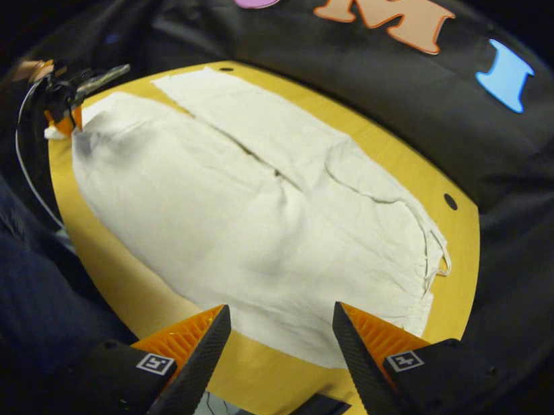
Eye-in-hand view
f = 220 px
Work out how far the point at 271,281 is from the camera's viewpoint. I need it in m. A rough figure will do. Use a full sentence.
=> The range from the camera to the point at 271,281 is 0.20 meters.
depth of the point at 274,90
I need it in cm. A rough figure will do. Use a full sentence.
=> From where the picture was taken, the point at 274,90 is about 49 centimeters away.
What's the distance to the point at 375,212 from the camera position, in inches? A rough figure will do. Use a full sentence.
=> The distance from the camera to the point at 375,212 is 12 inches.
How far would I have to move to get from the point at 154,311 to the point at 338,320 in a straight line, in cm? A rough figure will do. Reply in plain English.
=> Straight-line distance, the point at 154,311 to the point at 338,320: 17 centimeters.
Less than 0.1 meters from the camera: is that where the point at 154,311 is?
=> No
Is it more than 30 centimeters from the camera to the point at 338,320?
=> No
